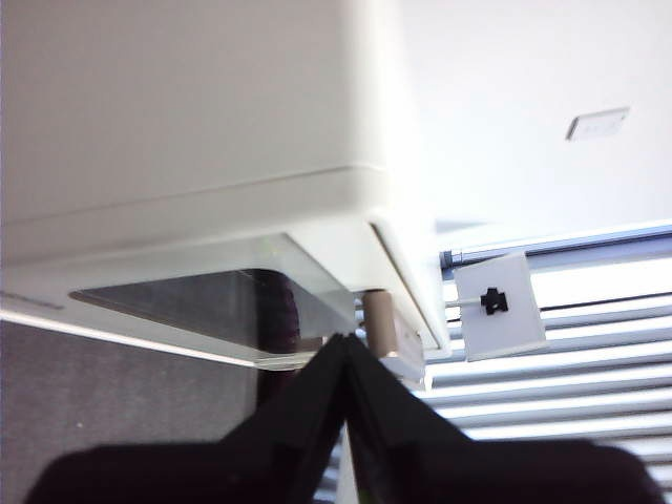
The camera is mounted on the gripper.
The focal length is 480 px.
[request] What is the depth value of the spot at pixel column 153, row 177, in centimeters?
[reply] 13cm or so.
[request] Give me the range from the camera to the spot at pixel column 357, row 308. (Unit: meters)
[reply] I'd estimate 0.21m.
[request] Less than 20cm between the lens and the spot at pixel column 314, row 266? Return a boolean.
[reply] True
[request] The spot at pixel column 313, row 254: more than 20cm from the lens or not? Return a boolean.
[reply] False
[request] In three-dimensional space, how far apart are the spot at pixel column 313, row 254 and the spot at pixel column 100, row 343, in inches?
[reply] Somewhere around 8in.
